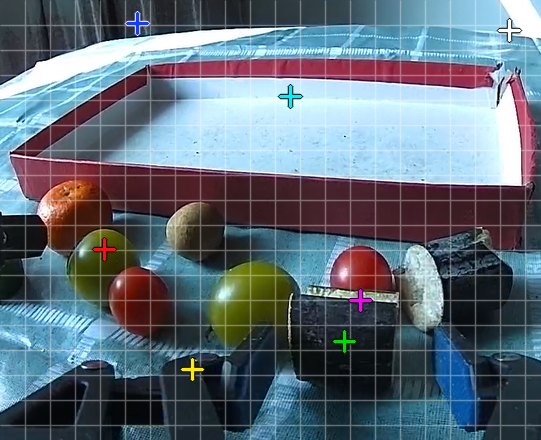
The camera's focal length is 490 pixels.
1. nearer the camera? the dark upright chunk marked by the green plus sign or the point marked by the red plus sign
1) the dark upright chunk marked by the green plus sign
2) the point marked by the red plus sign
1
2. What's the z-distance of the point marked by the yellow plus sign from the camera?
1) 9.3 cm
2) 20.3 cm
1
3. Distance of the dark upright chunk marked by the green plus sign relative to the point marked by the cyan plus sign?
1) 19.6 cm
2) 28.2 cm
2
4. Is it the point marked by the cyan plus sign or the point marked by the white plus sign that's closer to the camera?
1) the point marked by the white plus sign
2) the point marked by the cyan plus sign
2
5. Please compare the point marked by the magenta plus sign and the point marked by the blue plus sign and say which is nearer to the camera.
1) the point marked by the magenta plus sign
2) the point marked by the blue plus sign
1
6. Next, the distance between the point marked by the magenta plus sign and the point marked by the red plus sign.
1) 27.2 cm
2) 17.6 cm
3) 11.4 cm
3
